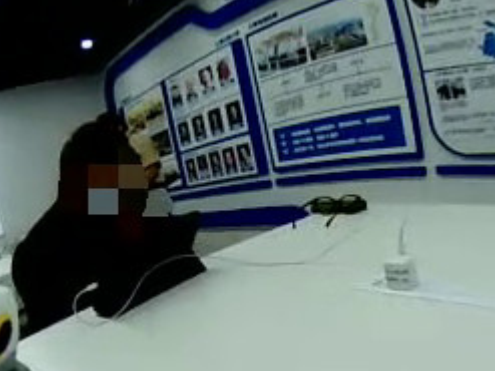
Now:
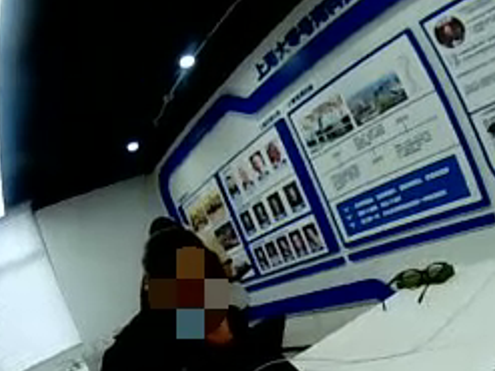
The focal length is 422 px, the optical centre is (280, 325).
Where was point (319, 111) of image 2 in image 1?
[278, 38]
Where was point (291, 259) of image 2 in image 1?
[220, 175]
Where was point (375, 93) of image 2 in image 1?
[337, 32]
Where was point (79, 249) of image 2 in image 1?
[15, 141]
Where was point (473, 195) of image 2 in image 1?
[409, 146]
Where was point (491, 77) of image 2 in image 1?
[454, 43]
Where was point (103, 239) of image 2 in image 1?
[41, 133]
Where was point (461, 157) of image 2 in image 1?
[405, 109]
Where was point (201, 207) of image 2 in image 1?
[141, 111]
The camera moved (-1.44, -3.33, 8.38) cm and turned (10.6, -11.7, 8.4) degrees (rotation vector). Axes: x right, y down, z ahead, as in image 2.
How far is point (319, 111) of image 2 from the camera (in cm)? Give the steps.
Match in image 1: (278, 38)
Lens distortion: too large to triangulate
Estimated depth ≈ 256.9 cm
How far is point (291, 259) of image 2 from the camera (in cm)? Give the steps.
Match in image 1: (220, 175)
Lens distortion: too large to triangulate
Estimated depth ≈ 352.9 cm
